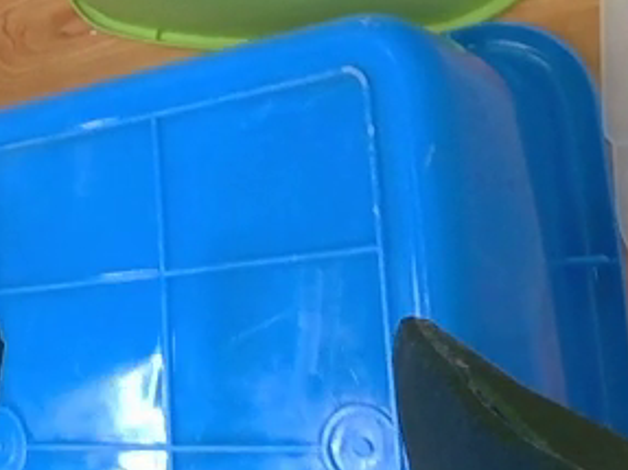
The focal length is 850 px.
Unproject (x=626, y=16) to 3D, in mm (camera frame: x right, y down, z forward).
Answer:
(120, -85, 340)

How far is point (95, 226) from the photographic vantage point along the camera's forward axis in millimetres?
282

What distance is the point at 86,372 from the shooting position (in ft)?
0.910

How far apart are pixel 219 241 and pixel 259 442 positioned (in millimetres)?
61

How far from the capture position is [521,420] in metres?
0.100

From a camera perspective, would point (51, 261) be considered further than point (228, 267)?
Yes

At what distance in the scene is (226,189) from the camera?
26.2cm

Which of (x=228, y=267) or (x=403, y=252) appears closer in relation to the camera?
(x=403, y=252)

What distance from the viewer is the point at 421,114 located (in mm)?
241

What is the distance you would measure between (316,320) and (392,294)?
24 mm

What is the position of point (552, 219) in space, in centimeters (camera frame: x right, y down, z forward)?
(9.0, -0.6, 33.2)

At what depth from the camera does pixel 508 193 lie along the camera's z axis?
0.901ft

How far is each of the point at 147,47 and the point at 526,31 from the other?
193mm

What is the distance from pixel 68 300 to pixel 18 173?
5.3cm

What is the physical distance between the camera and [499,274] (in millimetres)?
255

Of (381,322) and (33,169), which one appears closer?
(381,322)

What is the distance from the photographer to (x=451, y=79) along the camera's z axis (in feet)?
0.825

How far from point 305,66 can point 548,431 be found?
17.7cm

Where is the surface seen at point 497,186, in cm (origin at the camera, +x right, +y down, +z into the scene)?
(5.6, -1.5, 26.7)

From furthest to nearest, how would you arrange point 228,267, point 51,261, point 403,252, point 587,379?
point 587,379 → point 51,261 → point 228,267 → point 403,252

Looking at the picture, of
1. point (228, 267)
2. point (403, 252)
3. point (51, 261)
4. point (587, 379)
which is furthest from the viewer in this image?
point (587, 379)

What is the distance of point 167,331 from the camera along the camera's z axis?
0.266 metres

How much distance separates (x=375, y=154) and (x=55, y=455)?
0.147m
